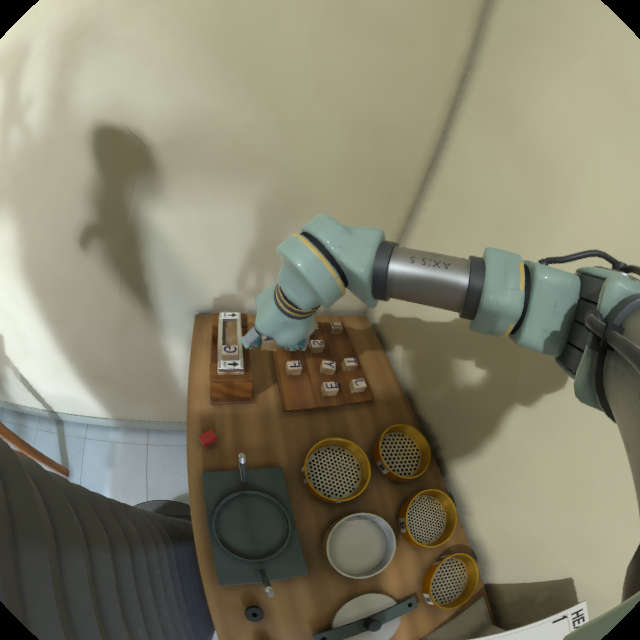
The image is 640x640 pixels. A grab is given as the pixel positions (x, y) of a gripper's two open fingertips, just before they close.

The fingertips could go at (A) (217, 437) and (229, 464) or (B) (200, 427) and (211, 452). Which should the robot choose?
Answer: B

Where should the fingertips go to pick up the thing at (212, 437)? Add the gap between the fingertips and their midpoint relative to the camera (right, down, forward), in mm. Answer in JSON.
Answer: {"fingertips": [[203, 429], [214, 448]], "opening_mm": 42, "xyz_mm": [-203, 217, 402]}

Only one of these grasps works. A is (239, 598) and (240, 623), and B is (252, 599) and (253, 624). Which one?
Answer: B

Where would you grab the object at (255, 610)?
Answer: [[237, 611], [270, 612]]

